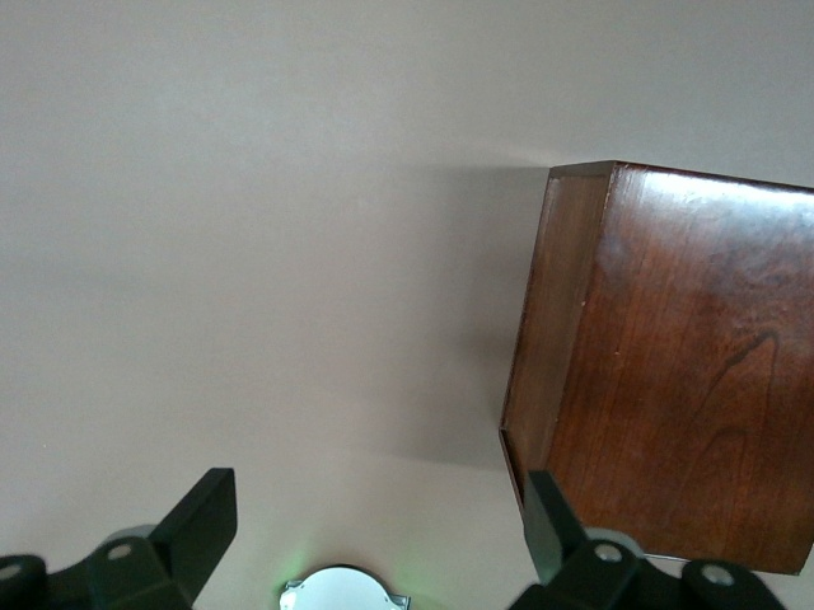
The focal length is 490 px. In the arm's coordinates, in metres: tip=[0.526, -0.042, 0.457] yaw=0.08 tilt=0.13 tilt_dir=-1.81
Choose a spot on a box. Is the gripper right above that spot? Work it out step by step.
Box: pixel (687, 383)
Spot straight below the gripper: (418, 281)
Offset right in the picture ≈ 0.232 m
Offset up in the picture ≈ -0.058 m
Picture right, in the arm's axes = (cos(yaw), sin(yaw)) = (cos(0.08), sin(0.08)) = (0.997, 0.080)
Picture up, in the arm's axes = (-sin(yaw), cos(yaw)) = (-0.080, 0.997)
Move = offset right × picture right + offset up × picture up = 0.232 × (0.997, 0.080) + (-0.058) × (-0.080, 0.997) = (0.236, -0.039) m
Target = tip + move = (0.526, -0.042) + (0.236, -0.039) = (0.762, -0.081) m
Length of the move = √(0.236² + (-0.039)²) = 0.239 m
Lined up (within 0.02 m)? 0.239 ≥ 0.02, so no
